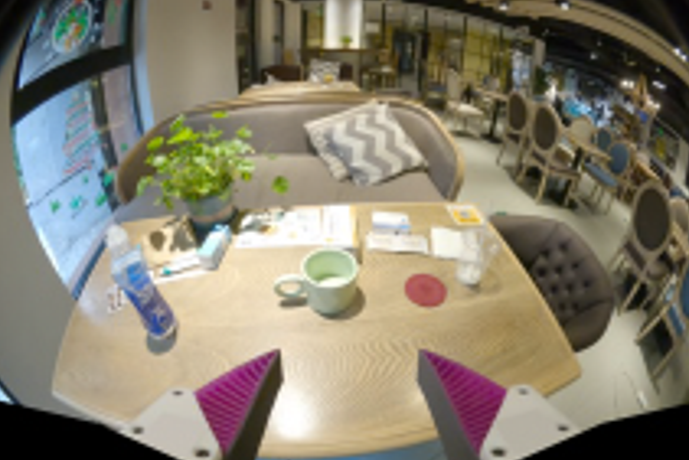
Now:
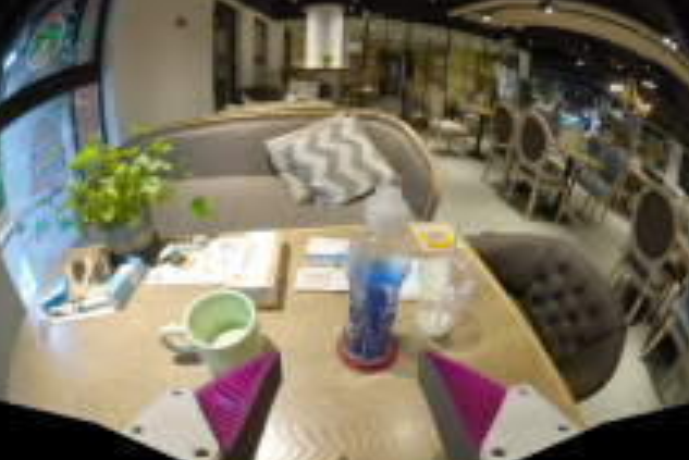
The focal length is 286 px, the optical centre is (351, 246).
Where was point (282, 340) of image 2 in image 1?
[366, 286]
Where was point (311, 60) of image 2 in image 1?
[331, 40]
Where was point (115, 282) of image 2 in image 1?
[209, 246]
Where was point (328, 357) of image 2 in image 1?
[398, 296]
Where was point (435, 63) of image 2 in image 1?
[451, 44]
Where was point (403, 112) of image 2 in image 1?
[419, 92]
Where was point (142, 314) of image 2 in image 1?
[238, 272]
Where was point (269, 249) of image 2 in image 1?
[347, 219]
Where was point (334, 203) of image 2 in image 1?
[371, 182]
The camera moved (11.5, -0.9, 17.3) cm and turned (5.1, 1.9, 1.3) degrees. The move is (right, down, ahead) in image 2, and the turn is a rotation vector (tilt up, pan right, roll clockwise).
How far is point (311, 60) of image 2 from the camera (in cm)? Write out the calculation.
Match in image 1: (331, 40)
Lens distortion: too large to triangulate
Estimated depth ~ 419.8 cm
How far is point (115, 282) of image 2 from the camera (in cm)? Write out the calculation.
Match in image 1: (209, 246)
Lens distortion: too large to triangulate
Estimated depth ~ 39.9 cm
